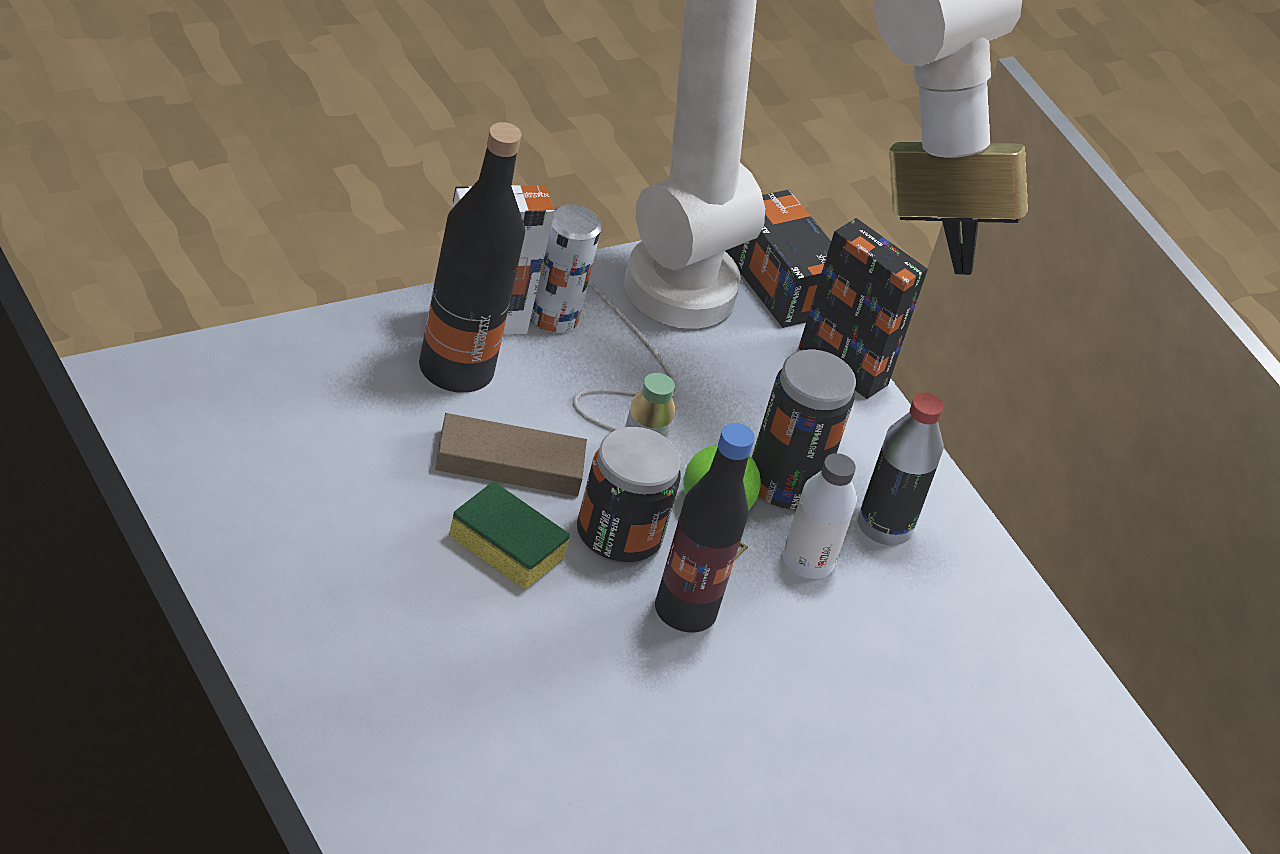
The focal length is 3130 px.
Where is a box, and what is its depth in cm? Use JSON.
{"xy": [863, 304], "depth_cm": 314.3}
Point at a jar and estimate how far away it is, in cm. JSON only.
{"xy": [802, 423], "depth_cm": 297.7}
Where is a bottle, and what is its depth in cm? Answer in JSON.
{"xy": [903, 473], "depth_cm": 298.8}
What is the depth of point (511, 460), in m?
3.001
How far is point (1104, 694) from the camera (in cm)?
296.5
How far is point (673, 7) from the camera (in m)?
4.906
